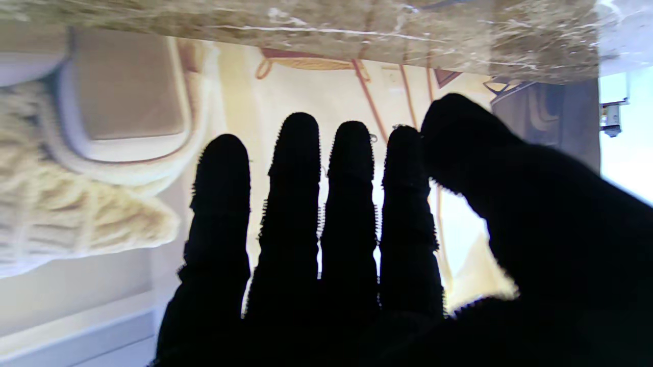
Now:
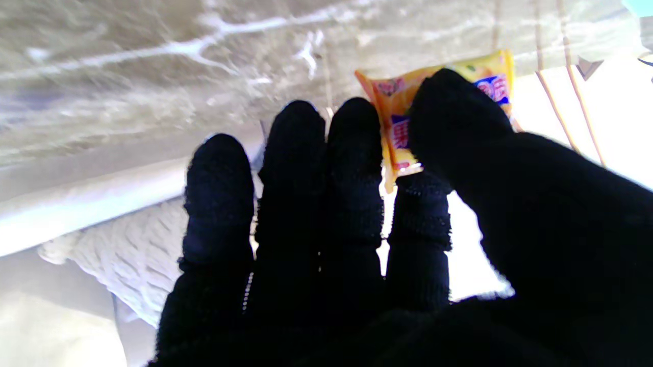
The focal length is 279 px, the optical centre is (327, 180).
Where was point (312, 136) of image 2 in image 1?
moved
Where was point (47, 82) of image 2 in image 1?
out of view
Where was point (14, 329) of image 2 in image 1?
out of view
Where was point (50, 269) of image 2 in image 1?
out of view
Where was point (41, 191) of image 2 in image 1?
out of view
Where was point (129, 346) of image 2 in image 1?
out of view
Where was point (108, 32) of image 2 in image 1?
out of view
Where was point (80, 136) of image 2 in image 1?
out of view
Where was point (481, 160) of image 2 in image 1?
on the gripper
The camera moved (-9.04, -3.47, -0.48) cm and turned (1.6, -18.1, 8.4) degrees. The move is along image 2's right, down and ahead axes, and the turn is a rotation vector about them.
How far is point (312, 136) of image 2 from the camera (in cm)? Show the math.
Same point in image 1: it moved, so can't triangulate
Depth by eye: about 9.4 cm
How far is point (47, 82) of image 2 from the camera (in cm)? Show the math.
Same point in image 1: out of view, so can't triangulate
Depth by eye: about 14.9 cm
